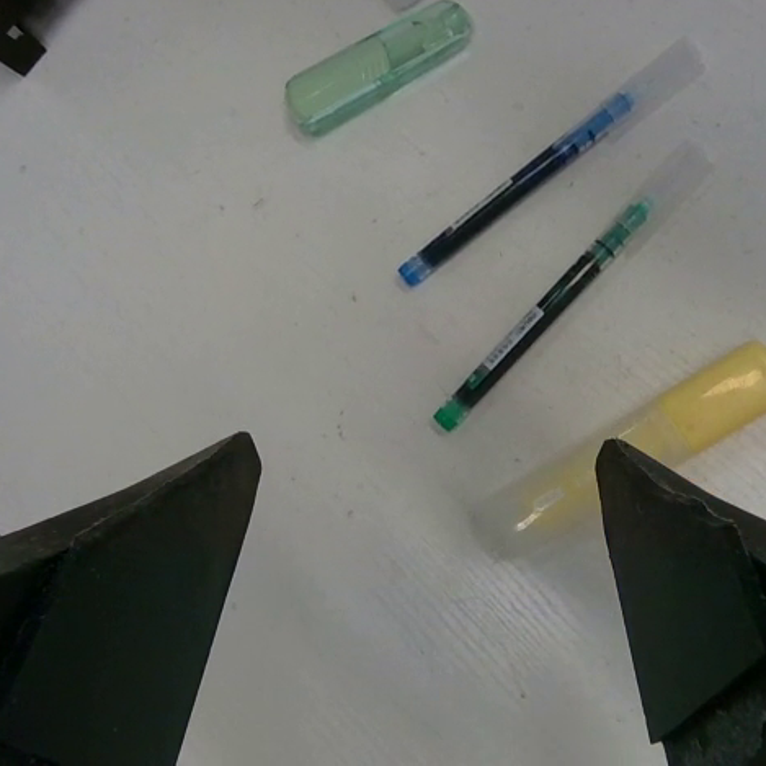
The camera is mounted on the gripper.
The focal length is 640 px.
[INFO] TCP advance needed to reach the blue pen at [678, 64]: 17.2 cm.
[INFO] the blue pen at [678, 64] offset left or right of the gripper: 9.3 cm right.
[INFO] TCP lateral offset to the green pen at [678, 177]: 9.2 cm right.
